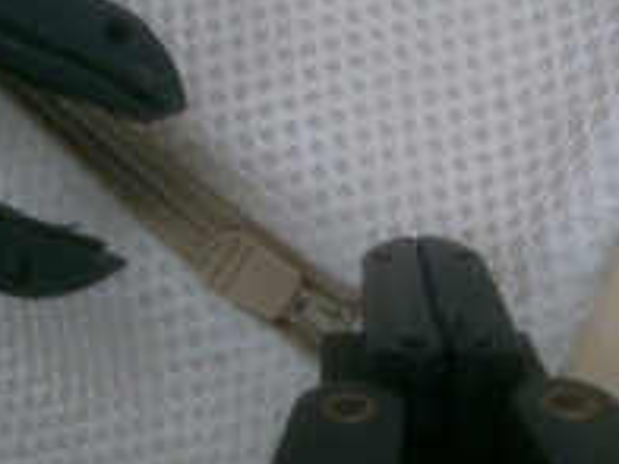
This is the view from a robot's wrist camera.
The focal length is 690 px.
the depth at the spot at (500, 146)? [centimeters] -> 11.3 centimeters
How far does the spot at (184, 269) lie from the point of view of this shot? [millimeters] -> 125 millimeters
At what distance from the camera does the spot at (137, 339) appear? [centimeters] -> 12.6 centimeters
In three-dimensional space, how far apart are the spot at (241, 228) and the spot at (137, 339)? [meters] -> 0.028 meters
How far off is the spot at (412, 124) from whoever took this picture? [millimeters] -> 118 millimeters
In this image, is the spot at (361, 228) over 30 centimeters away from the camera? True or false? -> false
